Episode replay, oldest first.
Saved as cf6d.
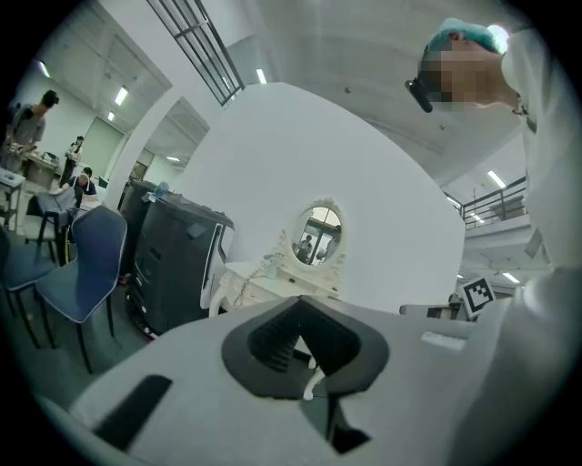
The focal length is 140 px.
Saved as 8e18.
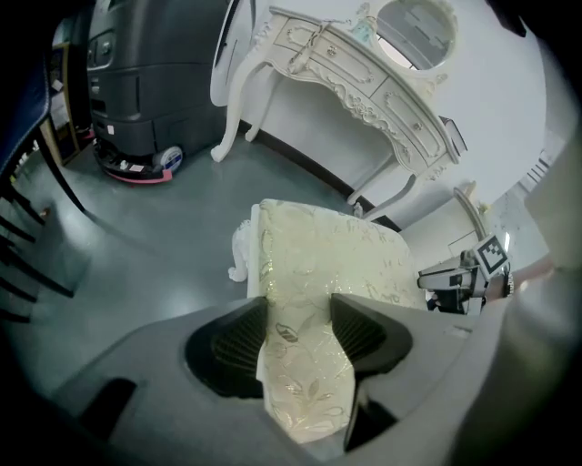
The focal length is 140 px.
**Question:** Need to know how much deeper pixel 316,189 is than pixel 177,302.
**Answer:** About 0.64 m.

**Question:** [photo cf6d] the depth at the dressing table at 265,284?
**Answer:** About 0.89 m.

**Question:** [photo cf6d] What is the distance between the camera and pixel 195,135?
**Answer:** About 2.05 m.

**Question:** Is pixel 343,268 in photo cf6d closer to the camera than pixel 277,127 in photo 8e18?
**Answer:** No.

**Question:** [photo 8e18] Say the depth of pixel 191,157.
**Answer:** About 0.55 m.

